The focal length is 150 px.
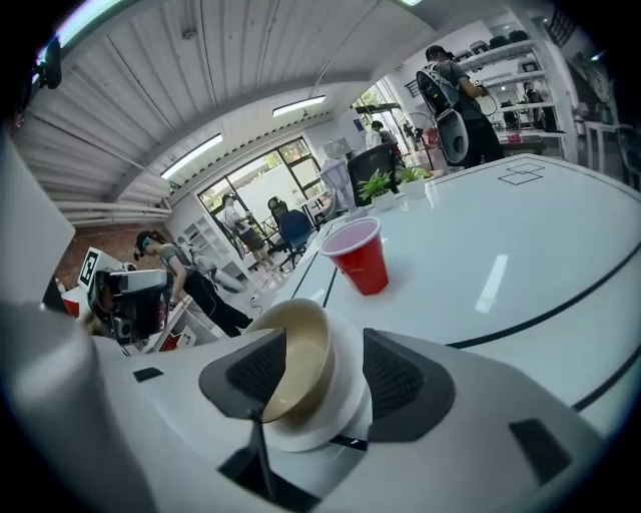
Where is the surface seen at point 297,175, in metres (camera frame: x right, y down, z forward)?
(-0.645, -2.286, 3.961)

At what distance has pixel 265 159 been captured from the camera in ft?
11.67

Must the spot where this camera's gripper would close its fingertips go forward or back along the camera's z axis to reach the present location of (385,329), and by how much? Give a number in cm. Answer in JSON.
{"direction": "forward", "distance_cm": 2.9}

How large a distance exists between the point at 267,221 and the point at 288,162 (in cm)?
178.8

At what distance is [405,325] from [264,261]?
312.4 cm

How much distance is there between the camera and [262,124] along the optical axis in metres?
2.66

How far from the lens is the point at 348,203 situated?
0.42m

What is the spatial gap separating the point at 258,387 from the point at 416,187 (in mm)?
437

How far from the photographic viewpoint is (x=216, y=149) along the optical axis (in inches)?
99.40

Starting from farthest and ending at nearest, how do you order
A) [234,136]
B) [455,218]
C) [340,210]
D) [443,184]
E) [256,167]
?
[256,167]
[234,136]
[340,210]
[443,184]
[455,218]

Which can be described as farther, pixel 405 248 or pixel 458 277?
pixel 405 248

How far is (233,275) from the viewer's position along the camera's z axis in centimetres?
343.4

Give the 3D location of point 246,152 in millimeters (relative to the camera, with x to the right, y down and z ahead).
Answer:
(-1860, -2616, 3152)

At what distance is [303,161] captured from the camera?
3.94m

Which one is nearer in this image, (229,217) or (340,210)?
(340,210)

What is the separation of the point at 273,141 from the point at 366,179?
3.88 metres

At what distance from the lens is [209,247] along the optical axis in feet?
10.57

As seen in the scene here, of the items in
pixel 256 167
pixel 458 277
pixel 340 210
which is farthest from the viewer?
pixel 256 167

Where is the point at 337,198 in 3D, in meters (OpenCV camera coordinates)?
(0.168, -0.595, 1.498)

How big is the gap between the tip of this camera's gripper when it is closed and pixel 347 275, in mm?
81

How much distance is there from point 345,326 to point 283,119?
4467 millimetres

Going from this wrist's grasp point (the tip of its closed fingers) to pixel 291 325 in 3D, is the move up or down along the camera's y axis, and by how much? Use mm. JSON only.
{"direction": "down", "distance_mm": 24}

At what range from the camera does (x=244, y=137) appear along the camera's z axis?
9.095 ft

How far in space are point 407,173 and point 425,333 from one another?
368mm

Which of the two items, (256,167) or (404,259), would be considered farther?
(256,167)

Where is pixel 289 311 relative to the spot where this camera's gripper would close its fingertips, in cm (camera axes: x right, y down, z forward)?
(-2.7, 0.7, 5.1)

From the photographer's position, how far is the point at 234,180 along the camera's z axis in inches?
133.72
